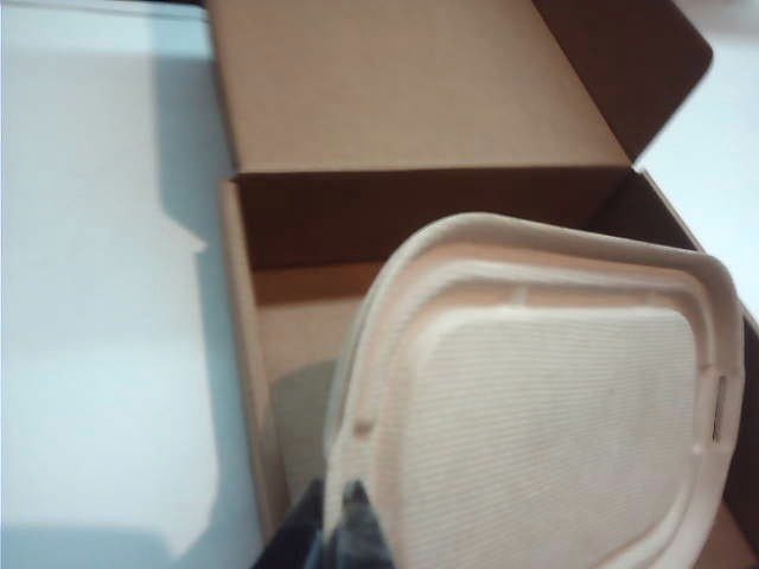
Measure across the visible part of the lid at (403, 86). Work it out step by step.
Real size ≈ 21.5 cm
Edge pixels: (222, 86), (691, 86)
Apparent size = 691 − 222 = 469 px
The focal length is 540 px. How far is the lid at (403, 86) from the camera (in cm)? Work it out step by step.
Depth = focal length × real size ÷ apparent size = 540 × 21.5 ÷ 469 = 24.8 cm
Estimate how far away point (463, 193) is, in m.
0.25
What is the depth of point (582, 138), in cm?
28.0
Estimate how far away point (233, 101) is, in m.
0.23
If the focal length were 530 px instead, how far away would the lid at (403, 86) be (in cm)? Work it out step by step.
Depth = focal length × real size ÷ apparent size = 530 × 21.5 ÷ 469 = 24.3 cm
